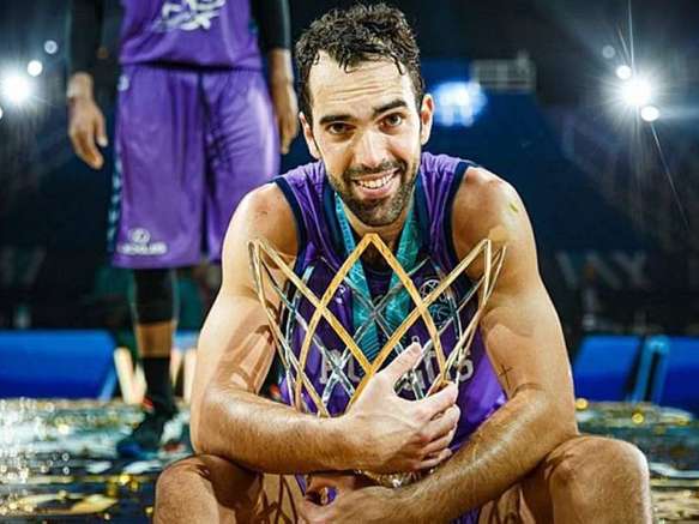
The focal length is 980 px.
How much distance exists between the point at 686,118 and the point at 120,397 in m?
3.63

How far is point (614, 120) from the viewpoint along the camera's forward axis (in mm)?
4479

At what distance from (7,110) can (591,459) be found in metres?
4.17

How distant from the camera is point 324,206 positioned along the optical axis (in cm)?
153

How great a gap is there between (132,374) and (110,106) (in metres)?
1.28

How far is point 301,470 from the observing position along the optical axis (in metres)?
1.27

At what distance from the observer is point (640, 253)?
532 cm

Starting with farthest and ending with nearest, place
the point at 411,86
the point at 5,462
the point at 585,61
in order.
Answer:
the point at 585,61, the point at 5,462, the point at 411,86

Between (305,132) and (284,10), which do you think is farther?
(284,10)

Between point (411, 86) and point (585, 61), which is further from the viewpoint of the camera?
point (585, 61)

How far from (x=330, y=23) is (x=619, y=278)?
13.1 ft

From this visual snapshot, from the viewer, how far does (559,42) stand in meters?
4.27

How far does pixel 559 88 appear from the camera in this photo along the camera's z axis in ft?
16.6

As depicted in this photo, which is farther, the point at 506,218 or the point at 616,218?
the point at 616,218

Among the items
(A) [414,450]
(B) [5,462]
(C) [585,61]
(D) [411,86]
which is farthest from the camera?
(C) [585,61]

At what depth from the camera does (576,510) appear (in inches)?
50.0

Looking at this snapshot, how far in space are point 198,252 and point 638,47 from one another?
2.30 m

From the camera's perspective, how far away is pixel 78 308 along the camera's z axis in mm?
4700

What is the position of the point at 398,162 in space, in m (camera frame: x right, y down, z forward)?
(0.07, -0.14, 1.40)

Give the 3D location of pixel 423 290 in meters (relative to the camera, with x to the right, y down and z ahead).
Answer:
(0.12, 0.04, 1.52)

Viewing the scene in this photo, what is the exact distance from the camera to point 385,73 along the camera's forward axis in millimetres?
1388

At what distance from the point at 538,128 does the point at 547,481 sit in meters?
3.85

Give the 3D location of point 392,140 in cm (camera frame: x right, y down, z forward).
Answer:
(6, -17, 139)
